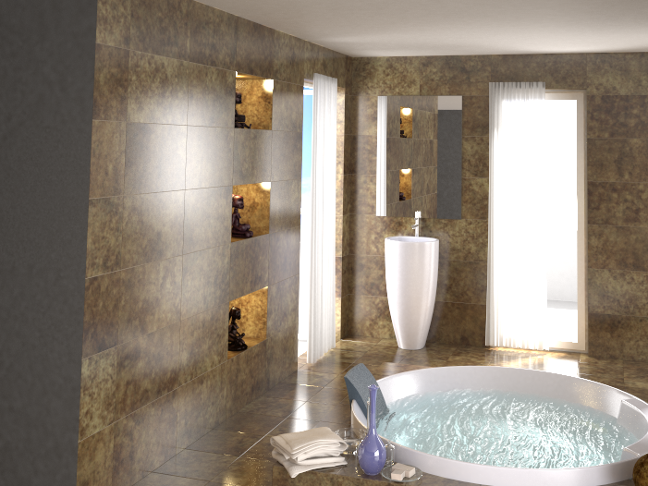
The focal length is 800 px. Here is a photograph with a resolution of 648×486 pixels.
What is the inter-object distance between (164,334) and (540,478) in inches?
78.9

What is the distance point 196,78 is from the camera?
452cm

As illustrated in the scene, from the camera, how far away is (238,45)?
16.3 feet

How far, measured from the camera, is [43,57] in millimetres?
3726

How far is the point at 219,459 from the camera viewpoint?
462 cm

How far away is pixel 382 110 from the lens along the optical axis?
7.10 m

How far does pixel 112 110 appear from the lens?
3.80 metres

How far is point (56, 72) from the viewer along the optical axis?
371cm

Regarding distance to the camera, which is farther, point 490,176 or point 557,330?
point 557,330

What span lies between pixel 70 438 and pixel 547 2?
10.5 feet

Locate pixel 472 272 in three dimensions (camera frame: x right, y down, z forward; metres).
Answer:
(1.28, 0.24, 7.00)

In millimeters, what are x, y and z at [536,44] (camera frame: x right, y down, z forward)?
(1659, -1525, 6009)

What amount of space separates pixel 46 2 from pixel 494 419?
3440 millimetres

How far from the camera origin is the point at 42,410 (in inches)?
153

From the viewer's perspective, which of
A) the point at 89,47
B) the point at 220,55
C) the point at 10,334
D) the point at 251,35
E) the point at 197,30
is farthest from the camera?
the point at 251,35

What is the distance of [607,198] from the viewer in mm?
6544

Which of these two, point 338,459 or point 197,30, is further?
point 197,30

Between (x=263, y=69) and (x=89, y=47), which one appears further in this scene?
(x=263, y=69)

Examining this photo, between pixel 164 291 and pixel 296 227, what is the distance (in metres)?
1.86

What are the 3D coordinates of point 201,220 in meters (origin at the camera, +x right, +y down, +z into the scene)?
(-0.71, -0.14, 4.72)

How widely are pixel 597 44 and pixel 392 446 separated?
3.50m

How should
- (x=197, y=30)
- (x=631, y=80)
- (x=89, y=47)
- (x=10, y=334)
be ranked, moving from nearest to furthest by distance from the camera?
(x=89, y=47)
(x=10, y=334)
(x=197, y=30)
(x=631, y=80)

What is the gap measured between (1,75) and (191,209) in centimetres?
128
